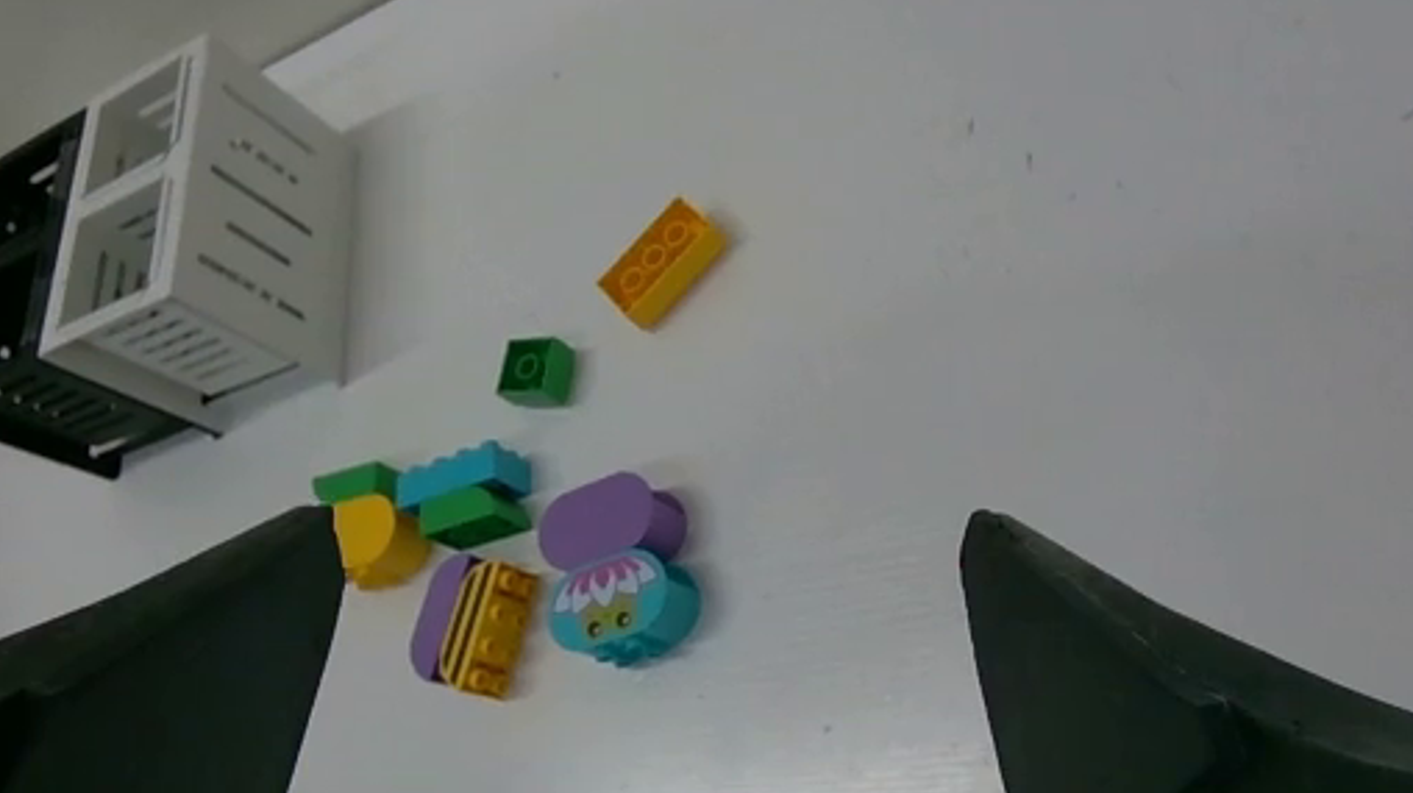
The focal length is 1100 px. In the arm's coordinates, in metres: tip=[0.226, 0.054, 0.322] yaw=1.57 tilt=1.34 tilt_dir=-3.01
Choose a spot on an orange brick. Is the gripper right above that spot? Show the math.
Orange brick: pixel (666, 260)
Spot straight below the gripper: (1102, 767)
Error right in the image: about -0.170 m
Error up in the image: about 0.252 m
Image right, in the arm's axes = (cos(yaw), sin(yaw)) = (cos(1.57), sin(1.57)) = (0.001, 1.000)
Image up, in the arm's axes = (-sin(yaw), cos(yaw)) = (-1.000, 0.001)
Move = error right * image right + error up * image up = -0.170 * (0.001, 1.000) + 0.252 * (-1.000, 0.001) = (-0.252, -0.170) m
Goal = tip + move = (0.226, 0.054) + (-0.252, -0.170) = (-0.026, -0.116) m
Distance to move = sqrt((-0.252)^2 + (-0.170)^2) = 0.304 m
Lined up (within 0.02 m)? 0.304 >= 0.02, so no
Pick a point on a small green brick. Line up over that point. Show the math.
Small green brick: pixel (532, 371)
Spot straight below the gripper: (1102, 767)
Error right in the image: about -0.253 m
Error up in the image: about 0.211 m
Image right, in the arm's axes = (cos(yaw), sin(yaw)) = (cos(1.57), sin(1.57)) = (0.001, 1.000)
Image up, in the arm's axes = (-sin(yaw), cos(yaw)) = (-1.000, 0.001)
Move = error right * image right + error up * image up = -0.253 * (0.001, 1.000) + 0.211 * (-1.000, 0.001) = (-0.211, -0.253) m
Goal = tip + move = (0.226, 0.054) + (-0.211, -0.253) = (0.015, -0.199) m
Distance to move = sqrt((-0.211)^2 + (-0.253)^2) = 0.329 m
Already lined up (within 0.02 m)? 0.329 >= 0.02, so no
